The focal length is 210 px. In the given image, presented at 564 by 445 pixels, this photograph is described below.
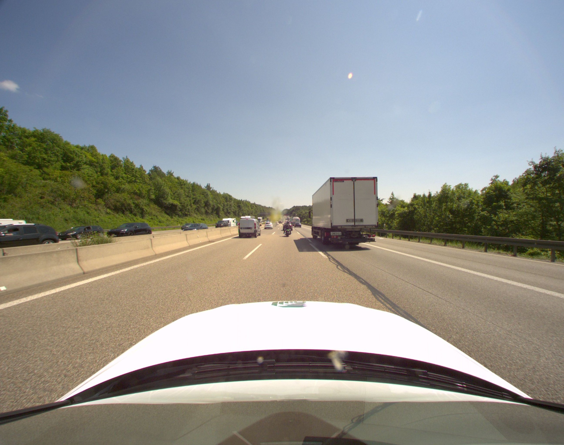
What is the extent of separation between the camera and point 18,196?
2789 centimetres

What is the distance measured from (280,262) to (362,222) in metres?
5.49

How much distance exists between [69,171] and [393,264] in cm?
5193

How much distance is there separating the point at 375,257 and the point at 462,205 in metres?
19.3

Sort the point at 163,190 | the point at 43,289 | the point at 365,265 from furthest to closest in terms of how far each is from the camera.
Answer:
the point at 163,190 → the point at 365,265 → the point at 43,289

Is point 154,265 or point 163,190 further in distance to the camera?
point 163,190

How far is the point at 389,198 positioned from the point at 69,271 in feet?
135

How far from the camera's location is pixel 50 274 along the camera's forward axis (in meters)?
5.58

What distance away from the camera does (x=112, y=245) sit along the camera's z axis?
774 centimetres

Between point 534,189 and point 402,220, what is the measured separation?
489 inches

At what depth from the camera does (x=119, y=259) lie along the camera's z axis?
25.8ft

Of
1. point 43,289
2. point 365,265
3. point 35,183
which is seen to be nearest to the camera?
point 43,289

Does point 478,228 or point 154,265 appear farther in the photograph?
point 478,228

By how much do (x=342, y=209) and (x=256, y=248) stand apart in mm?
5281

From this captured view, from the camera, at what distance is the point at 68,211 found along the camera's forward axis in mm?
33674

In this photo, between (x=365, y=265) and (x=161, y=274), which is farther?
(x=365, y=265)

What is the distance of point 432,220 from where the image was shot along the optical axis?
78.4ft

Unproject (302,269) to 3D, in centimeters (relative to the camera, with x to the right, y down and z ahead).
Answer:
(53, 153, 680)

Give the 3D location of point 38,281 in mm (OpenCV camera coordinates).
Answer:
(-6170, 1480, 5264)

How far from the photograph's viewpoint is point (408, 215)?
24.9 metres

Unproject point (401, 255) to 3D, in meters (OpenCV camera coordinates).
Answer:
(5.07, 1.48, 9.27)

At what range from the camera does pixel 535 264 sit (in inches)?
275

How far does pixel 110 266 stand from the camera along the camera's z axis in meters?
7.36
